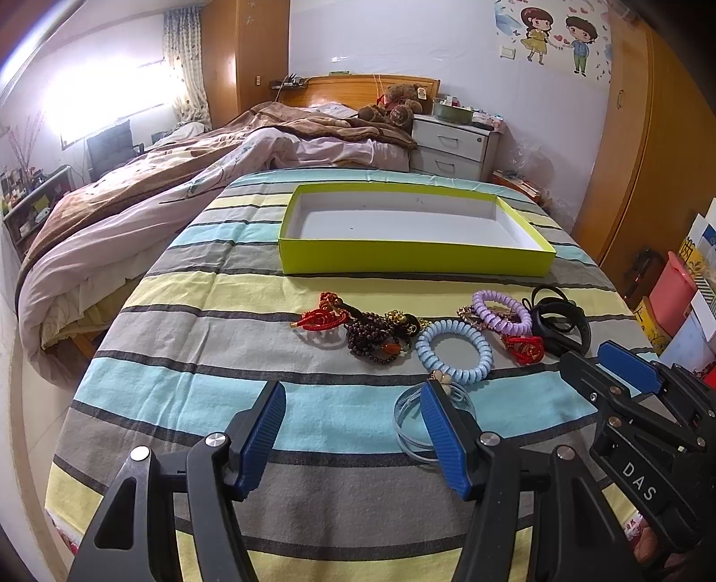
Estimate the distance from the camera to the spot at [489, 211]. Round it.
about 34 centimeters
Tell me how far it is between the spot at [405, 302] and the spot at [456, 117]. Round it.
about 132 centimeters
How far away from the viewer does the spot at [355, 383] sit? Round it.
about 16 centimeters
